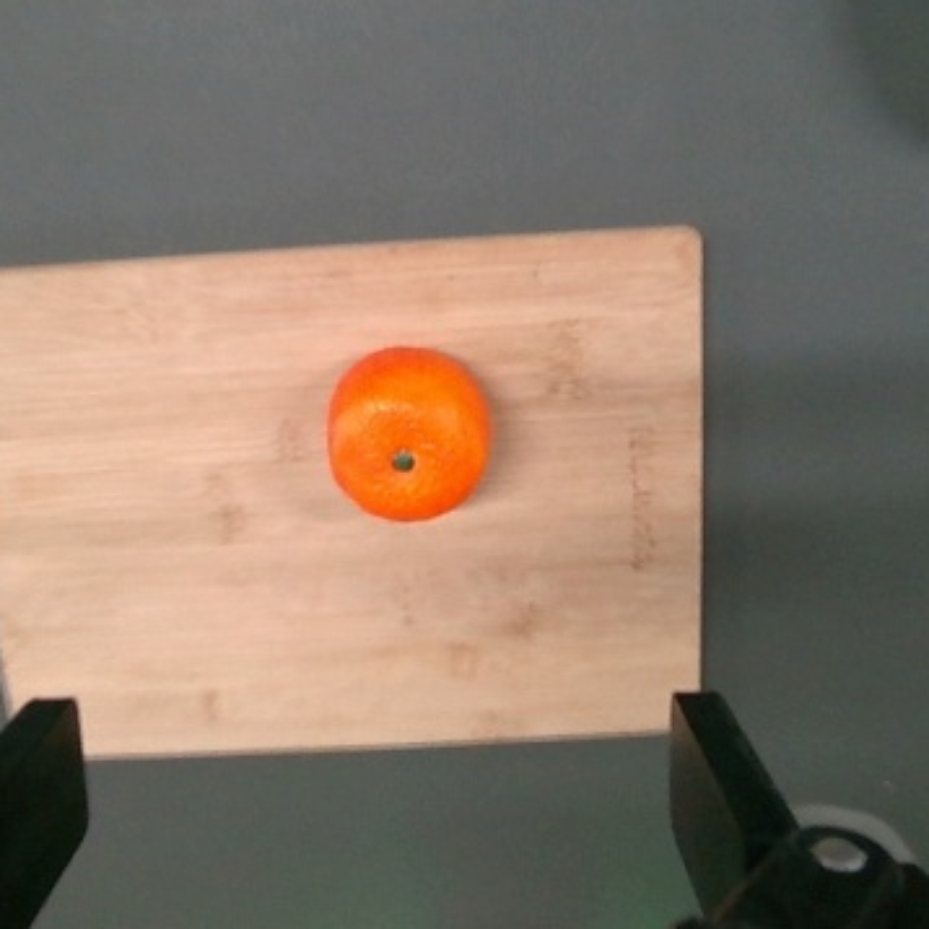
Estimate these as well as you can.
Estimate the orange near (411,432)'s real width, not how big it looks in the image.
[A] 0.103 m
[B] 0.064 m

B

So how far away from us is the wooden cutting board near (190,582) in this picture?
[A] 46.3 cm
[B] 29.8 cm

A

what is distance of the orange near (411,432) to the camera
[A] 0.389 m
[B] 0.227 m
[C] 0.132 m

A

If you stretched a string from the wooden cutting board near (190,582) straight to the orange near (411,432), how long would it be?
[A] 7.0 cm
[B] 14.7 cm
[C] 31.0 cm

B

